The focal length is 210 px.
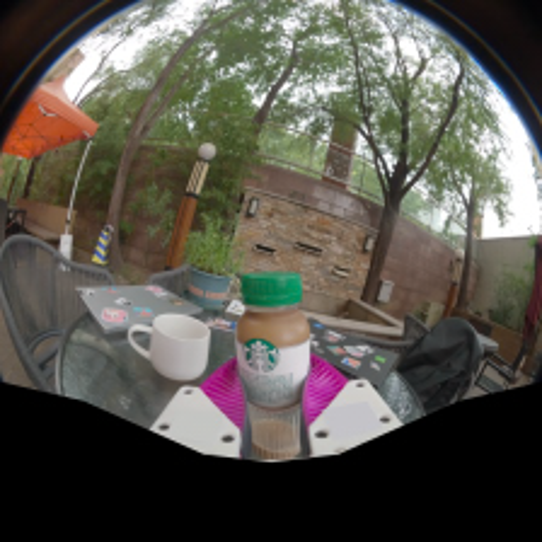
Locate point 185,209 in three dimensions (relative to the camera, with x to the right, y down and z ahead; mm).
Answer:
(-1031, -726, 2330)

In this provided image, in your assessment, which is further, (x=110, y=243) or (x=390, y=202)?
(x=390, y=202)

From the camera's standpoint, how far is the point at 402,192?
10.989ft

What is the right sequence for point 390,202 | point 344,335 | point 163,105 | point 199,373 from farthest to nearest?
point 390,202
point 163,105
point 344,335
point 199,373

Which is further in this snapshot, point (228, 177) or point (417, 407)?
point (228, 177)

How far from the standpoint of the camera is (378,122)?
2836mm

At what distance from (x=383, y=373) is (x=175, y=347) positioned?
1.427 ft

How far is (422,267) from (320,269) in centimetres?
279.3

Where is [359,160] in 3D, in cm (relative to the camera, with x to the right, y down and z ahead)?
(174.7, -215.1, 352.6)

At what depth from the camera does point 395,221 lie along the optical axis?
3.570 metres

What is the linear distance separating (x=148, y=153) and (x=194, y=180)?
154.5cm

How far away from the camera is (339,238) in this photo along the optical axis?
11.980ft

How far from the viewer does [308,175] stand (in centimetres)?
347.9

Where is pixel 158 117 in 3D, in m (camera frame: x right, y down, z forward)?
(-1.983, -2.686, 2.558)

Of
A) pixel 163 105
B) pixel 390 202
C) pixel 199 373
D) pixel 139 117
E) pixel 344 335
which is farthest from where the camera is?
pixel 390 202

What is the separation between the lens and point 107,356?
0.238 m

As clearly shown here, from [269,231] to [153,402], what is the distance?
3.366 m

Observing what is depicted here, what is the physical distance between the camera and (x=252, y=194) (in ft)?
10.986

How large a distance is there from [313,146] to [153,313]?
3.927 metres

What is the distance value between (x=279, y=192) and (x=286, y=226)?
0.603m

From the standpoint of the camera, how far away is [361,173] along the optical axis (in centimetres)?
358.2

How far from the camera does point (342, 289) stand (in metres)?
3.806

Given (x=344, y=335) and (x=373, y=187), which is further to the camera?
(x=373, y=187)
